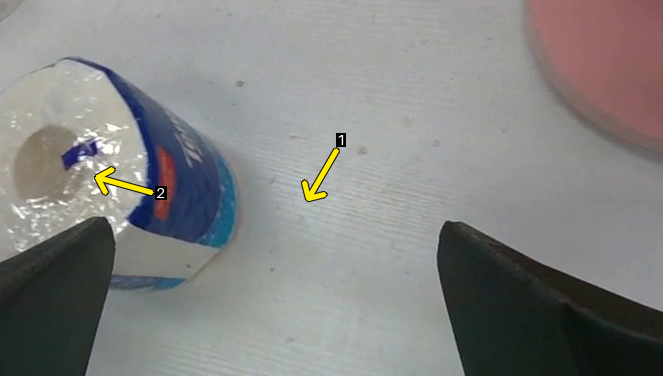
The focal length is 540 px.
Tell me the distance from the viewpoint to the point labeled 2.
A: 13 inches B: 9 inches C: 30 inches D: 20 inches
B: 9 inches
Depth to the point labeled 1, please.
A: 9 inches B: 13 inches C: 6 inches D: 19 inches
B: 13 inches
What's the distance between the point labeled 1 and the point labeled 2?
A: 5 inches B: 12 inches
A: 5 inches
